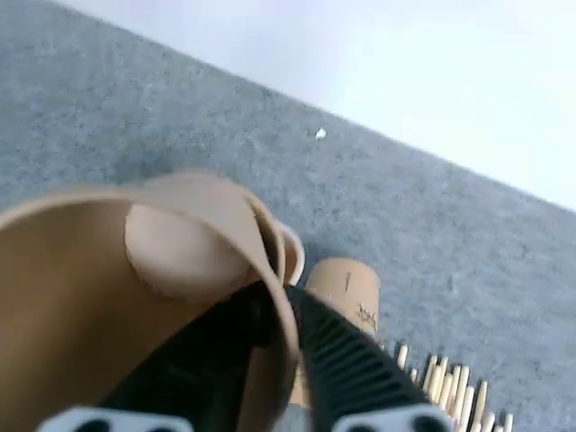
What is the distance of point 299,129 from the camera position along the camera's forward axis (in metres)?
0.409

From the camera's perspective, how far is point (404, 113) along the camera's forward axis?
0.391 m

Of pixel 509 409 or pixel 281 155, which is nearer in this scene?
pixel 509 409

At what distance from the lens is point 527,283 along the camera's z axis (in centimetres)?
35.4

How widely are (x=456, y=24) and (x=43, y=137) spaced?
364 mm

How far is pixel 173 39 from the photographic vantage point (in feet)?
1.485

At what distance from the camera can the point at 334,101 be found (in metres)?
0.417

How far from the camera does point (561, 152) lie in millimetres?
358

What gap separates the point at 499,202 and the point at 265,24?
11.07 inches

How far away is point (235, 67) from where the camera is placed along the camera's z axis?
0.445 metres

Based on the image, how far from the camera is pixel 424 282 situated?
0.344 meters

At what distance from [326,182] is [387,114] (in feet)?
0.307

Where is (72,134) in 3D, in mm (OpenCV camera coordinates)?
(-209, -75, 375)

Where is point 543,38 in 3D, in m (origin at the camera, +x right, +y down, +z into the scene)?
(0.175, -0.128, 0.291)

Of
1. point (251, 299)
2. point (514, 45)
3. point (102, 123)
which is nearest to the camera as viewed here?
point (251, 299)

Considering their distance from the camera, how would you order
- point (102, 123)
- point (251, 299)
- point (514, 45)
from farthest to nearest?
point (102, 123), point (514, 45), point (251, 299)

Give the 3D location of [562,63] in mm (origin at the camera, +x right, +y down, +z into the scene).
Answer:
(194, -113, 299)

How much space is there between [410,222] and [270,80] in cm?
21.2

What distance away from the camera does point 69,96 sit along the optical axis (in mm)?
397

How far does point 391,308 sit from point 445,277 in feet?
0.189

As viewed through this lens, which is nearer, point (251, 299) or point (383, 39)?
point (251, 299)

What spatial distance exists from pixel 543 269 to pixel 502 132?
5.01 inches

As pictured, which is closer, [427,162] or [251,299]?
[251,299]
